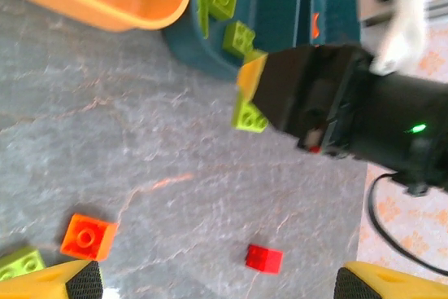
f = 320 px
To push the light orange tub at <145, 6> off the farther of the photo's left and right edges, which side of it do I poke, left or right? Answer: left
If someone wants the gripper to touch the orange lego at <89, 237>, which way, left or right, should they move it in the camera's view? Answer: left
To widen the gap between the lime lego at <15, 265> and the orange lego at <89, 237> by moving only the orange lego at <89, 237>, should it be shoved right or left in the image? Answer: right
